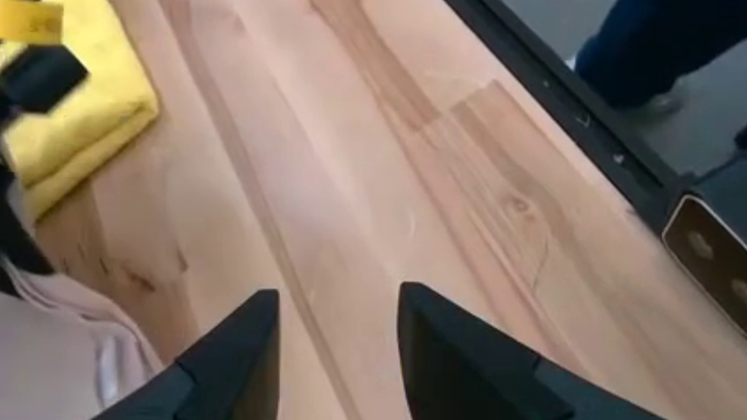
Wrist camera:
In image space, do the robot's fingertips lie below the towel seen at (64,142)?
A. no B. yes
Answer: B. yes
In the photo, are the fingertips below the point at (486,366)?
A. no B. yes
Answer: A. no
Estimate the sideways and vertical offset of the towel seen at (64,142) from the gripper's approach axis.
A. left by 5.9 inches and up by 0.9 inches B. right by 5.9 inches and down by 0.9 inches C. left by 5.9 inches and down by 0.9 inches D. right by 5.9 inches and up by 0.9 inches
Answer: C. left by 5.9 inches and down by 0.9 inches
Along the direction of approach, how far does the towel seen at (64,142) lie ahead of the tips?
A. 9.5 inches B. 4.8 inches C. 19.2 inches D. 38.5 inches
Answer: A. 9.5 inches
